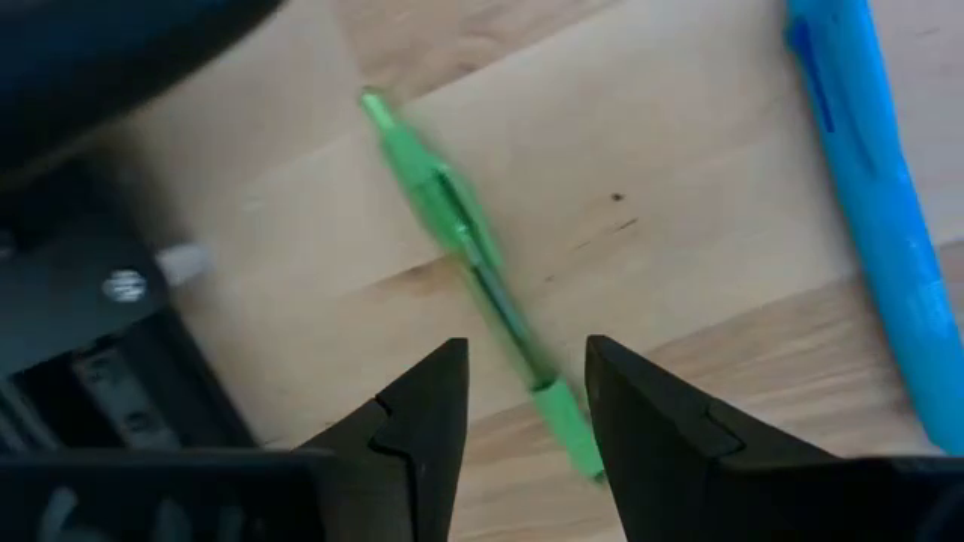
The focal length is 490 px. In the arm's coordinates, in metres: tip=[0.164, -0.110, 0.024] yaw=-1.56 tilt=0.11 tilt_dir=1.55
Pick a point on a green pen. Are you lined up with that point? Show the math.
Green pen: at (451, 226)
Spot straight below the gripper: (534, 292)
Gap right in the picture ≈ -0.025 m
Gap up in the picture ≈ 0.020 m
Picture right, in the arm's axes = (cos(yaw), sin(yaw)) = (cos(-1.56), sin(-1.56)) = (0.011, -1.000)
Picture up, in the arm's axes = (-sin(yaw), cos(yaw)) = (1.000, 0.011)
Move = gap right * picture right + gap up * picture up = -0.025 * (0.011, -1.000) + 0.020 * (1.000, 0.011) = (0.020, 0.025) m
New position = tip + move = (0.164, -0.110) + (0.020, 0.025) = (0.184, -0.085) m
Length of the move = sqrt(0.020^2 + 0.025^2) = 0.032 m
Lined up (within 0.02 m)? 0.032 >= 0.02, so no
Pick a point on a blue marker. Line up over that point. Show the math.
Blue marker: at (872, 211)
Spot straight below the gripper: (534, 292)
Gap right in the picture ≈ 0.082 m
Gap up in the picture ≈ 0.029 m
Picture right, in the arm's axes = (cos(yaw), sin(yaw)) = (cos(-1.56), sin(-1.56)) = (0.011, -1.000)
Picture up, in the arm's axes = (-sin(yaw), cos(yaw)) = (1.000, 0.011)
Move = gap right * picture right + gap up * picture up = 0.082 * (0.011, -1.000) + 0.029 * (1.000, 0.011) = (0.030, -0.082) m
New position = tip + move = (0.164, -0.110) + (0.030, -0.082) = (0.194, -0.192) m
Length of the move = sqrt(0.030^2 + (-0.082)^2) = 0.087 m
Lined up already (within 0.02 m)? 0.087 >= 0.02, so no
